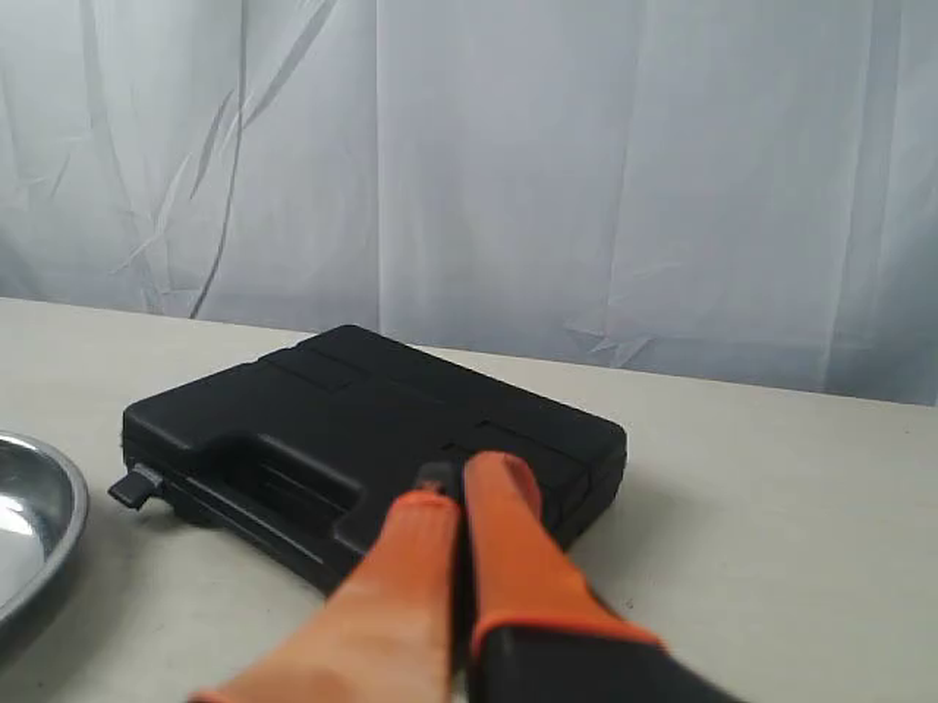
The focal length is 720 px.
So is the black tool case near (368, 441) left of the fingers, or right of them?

Left.

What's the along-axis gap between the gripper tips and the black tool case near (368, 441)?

27.7cm.

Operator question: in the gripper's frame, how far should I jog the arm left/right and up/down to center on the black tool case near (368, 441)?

Left: 5.5cm, down: 14.4cm.

